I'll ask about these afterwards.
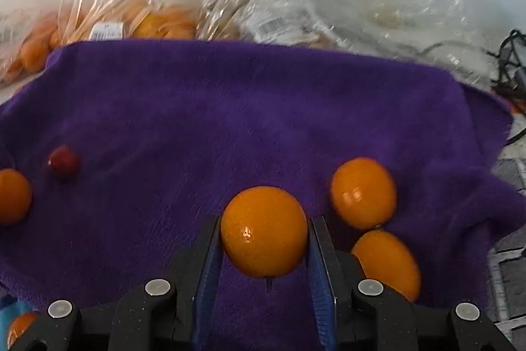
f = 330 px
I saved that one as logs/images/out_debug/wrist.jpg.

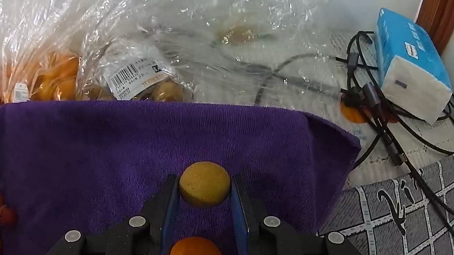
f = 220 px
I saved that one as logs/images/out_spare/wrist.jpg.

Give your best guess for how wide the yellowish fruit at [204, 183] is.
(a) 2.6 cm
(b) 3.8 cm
(a) 2.6 cm
